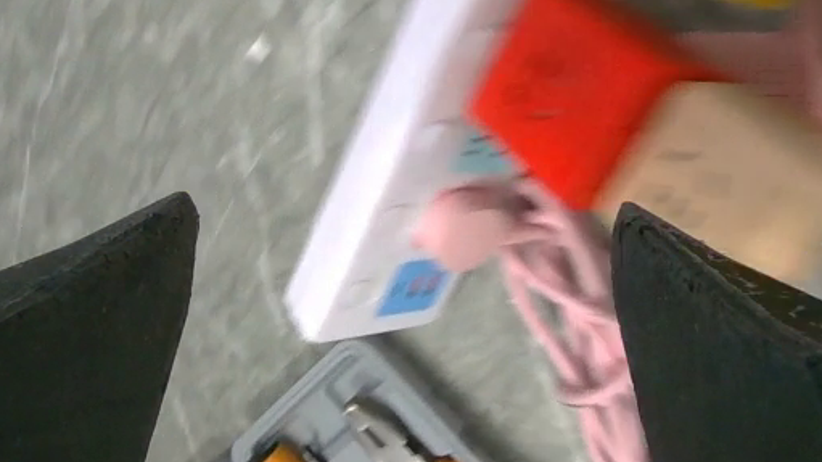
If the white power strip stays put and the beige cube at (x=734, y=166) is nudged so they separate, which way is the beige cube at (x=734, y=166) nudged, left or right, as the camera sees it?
Right.
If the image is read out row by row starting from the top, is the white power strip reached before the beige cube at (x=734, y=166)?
No.
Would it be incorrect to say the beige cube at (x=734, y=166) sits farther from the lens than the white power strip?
Yes.
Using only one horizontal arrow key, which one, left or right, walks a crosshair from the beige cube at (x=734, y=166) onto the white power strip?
Left.
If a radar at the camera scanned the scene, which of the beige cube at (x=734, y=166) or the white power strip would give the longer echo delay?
The white power strip.
